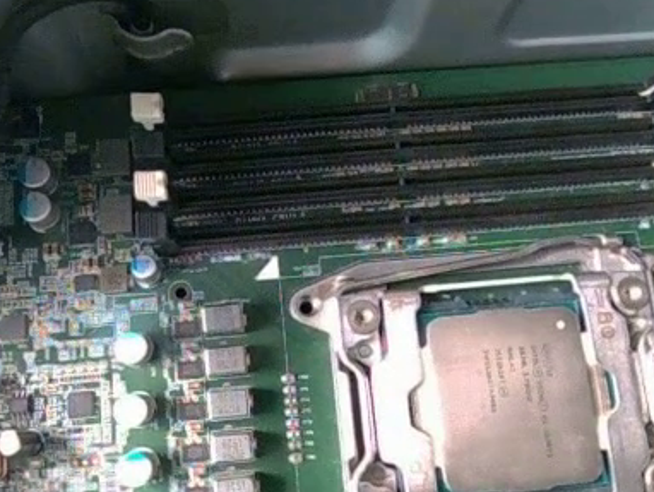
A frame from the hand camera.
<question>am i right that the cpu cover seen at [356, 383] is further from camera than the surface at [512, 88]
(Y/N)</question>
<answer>N</answer>
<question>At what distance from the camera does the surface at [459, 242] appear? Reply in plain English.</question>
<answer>It's roughly 18.1 centimetres from the lens.</answer>
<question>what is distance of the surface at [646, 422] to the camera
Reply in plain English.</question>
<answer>I'd estimate 17.0 centimetres.</answer>
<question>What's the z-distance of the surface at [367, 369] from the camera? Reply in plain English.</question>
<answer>Around 16.7 centimetres.</answer>
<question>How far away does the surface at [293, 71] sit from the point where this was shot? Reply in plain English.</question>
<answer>18.9 centimetres or so.</answer>
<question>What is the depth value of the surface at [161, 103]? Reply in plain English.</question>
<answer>16.5 centimetres or so.</answer>
